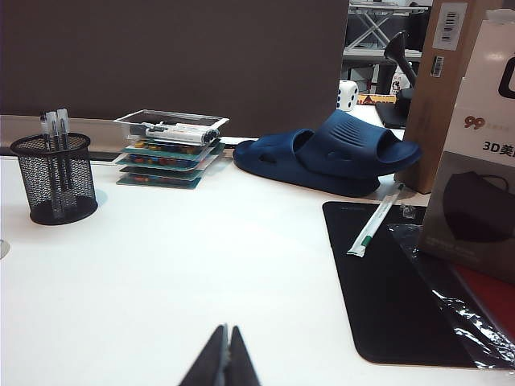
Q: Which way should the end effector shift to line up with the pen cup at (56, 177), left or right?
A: Looks like left.
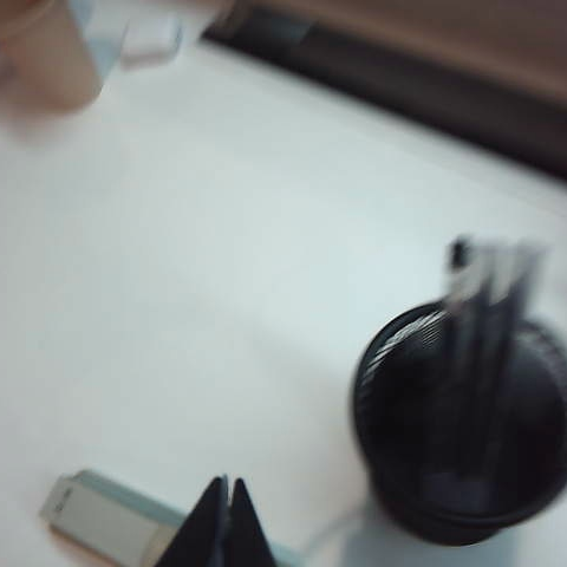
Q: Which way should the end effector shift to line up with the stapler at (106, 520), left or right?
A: Looks like left.
